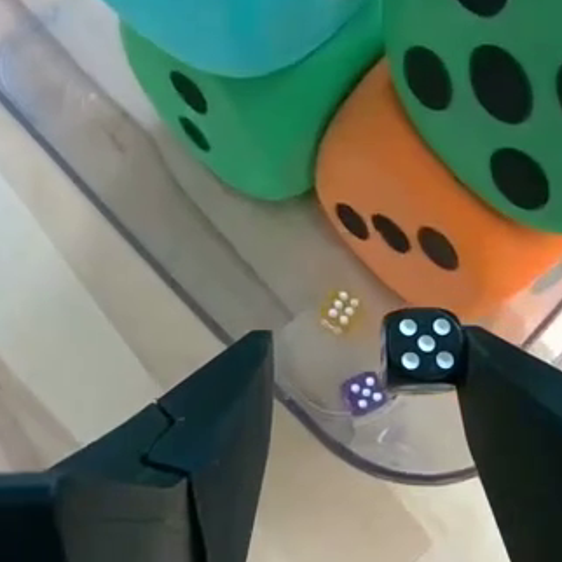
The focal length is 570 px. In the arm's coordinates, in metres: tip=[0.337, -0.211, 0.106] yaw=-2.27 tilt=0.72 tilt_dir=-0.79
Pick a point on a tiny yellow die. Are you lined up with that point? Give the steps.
Tiny yellow die: pixel (337, 313)
Going straight down, the gripper lands at: (374, 363)
Gap right in the picture: about 0.005 m, ignoring height (the point only appears left of the landing spot because of the viewpoint)
Gap up in the picture: about 0.042 m
Picture right, in the arm's axes = (cos(yaw), sin(yaw)) = (cos(-2.27), sin(-2.27)) = (-0.644, -0.765)
Picture up, in the arm's axes = (-sin(yaw), cos(yaw)) = (0.765, -0.644)
Move = gap right * picture right + gap up * picture up = 0.005 * (-0.644, -0.765) + 0.042 * (0.765, -0.644) = (0.029, -0.031) m
Goal = tip + move = (0.337, -0.211) + (0.029, -0.031) = (0.366, -0.242) m
Distance to move = sqrt(0.029^2 + (-0.031)^2) = 0.042 m
Lined up (within 0.02 m)? 0.042 >= 0.02, so no
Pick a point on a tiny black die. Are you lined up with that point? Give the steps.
Tiny black die: pixel (426, 346)
Going straight down, the gripper lands at: (374, 363)
Gap right in the picture: about 0.009 m
Gap up in the picture: about 0.002 m
Picture right, in the arm's axes = (cos(yaw), sin(yaw)) = (cos(-2.27), sin(-2.27)) = (-0.644, -0.765)
Picture up, in the arm's axes = (-sin(yaw), cos(yaw)) = (0.765, -0.644)
Move = gap right * picture right + gap up * picture up = 0.009 * (-0.644, -0.765) + 0.002 * (0.765, -0.644) = (-0.004, -0.008) m
Goal = tip + move = (0.337, -0.211) + (-0.004, -0.008) = (0.333, -0.219) m
Distance to move = sqrt((-0.004)^2 + (-0.008)^2) = 0.009 m
Lined up (within 0.02 m)? 0.009 < 0.02, so yes
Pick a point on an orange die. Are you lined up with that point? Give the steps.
Orange die: pixel (421, 231)
Going straight down, the gripper lands at: (374, 363)
Gap right in the picture: about 0.025 m
Gap up in the picture: about 0.051 m
Picture right, in the arm's axes = (cos(yaw), sin(yaw)) = (cos(-2.27), sin(-2.27)) = (-0.644, -0.765)
Picture up, in the arm's axes = (-sin(yaw), cos(yaw)) = (0.765, -0.644)
Move = gap right * picture right + gap up * picture up = 0.025 * (-0.644, -0.765) + 0.051 * (0.765, -0.644) = (0.023, -0.052) m
Goal = tip + move = (0.337, -0.211) + (0.023, -0.052) = (0.360, -0.263) m
Distance to move = sqrt(0.023^2 + (-0.052)^2) = 0.057 m
Lined up (within 0.02 m)? 0.057 >= 0.02, so no
